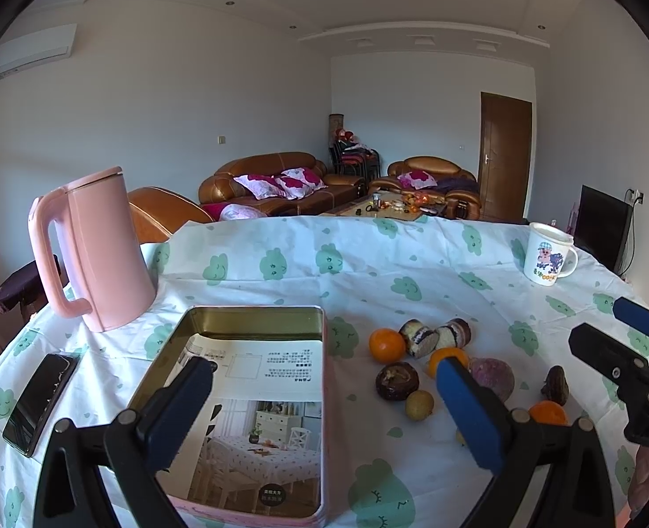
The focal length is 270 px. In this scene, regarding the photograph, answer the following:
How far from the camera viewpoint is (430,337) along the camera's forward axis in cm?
24.5

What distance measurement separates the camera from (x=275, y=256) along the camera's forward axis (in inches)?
17.51

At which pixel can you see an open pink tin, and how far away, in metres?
(242, 403), 0.205 metres

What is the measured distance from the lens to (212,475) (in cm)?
13.9

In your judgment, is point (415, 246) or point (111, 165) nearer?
point (415, 246)

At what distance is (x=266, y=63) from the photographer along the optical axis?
2804mm

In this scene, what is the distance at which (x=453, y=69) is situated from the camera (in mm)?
3144

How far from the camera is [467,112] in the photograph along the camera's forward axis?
334.6 centimetres

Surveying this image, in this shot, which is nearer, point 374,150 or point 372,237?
point 372,237

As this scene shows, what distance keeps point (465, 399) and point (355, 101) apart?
4.98m

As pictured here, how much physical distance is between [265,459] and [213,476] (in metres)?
0.04

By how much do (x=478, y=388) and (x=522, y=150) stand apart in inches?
187.72

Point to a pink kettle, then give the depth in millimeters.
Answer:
[98, 249], 262 millimeters

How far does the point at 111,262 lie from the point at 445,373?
0.39 m

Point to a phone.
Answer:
[41,401]

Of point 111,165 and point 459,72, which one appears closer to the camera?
point 111,165

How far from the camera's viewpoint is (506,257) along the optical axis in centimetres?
45.6

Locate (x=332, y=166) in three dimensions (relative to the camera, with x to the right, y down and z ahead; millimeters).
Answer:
(134, -1644, 4351)

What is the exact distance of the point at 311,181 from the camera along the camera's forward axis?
3.13 meters

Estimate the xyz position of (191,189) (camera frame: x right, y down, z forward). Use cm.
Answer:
(-134.7, -77.4, 243.6)
